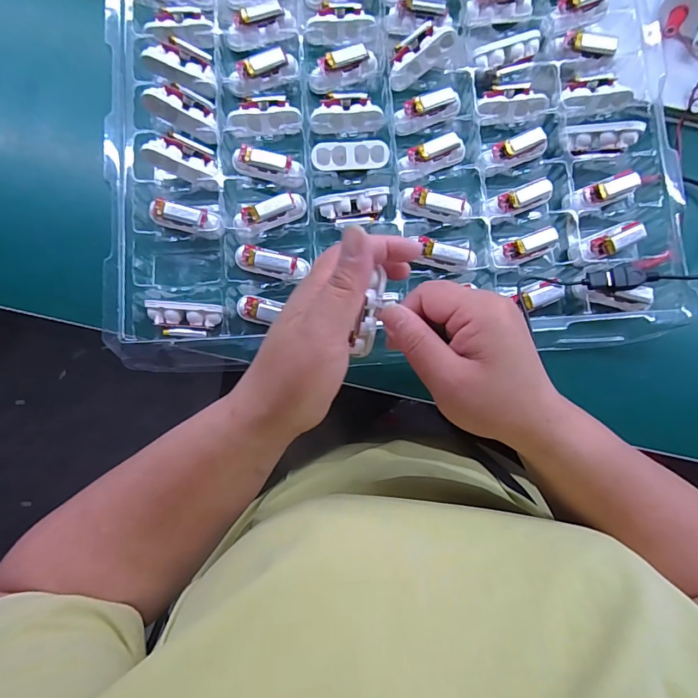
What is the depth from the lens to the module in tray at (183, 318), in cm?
34.4
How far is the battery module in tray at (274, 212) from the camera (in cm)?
35.1
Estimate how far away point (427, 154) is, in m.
0.348
